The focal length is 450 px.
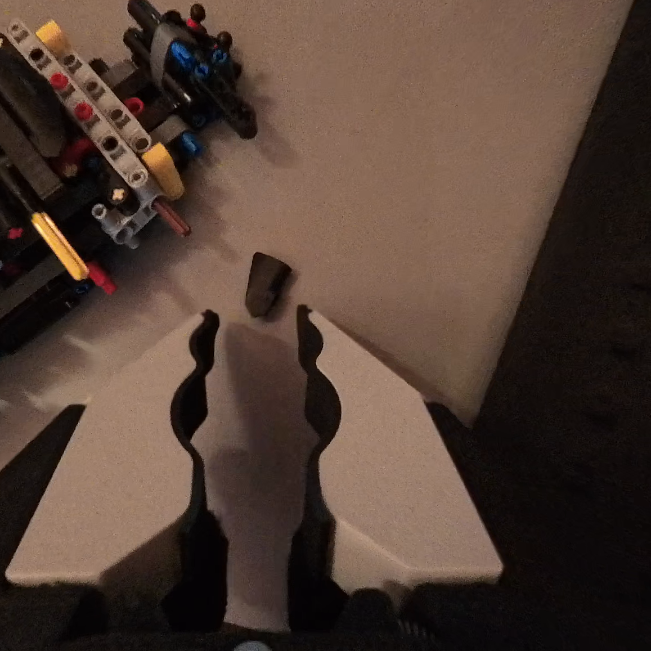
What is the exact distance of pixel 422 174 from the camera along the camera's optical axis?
17.9cm

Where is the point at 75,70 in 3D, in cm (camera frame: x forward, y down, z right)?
(16.0, -9.2, -9.3)

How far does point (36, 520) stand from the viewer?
0.203 feet

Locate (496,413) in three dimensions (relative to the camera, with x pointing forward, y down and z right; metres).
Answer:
(0.149, 0.029, 0.051)

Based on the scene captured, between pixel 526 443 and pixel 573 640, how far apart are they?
0.286ft

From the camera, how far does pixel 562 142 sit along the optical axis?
18.4 cm

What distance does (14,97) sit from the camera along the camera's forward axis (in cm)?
12.9

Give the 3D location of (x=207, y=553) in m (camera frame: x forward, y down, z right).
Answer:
(0.141, 0.077, -0.040)

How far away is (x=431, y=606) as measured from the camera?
6.1cm

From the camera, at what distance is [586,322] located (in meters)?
0.15

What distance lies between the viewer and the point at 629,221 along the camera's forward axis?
0.16 m

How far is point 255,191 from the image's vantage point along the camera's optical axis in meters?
0.17

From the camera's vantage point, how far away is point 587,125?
18.1 cm
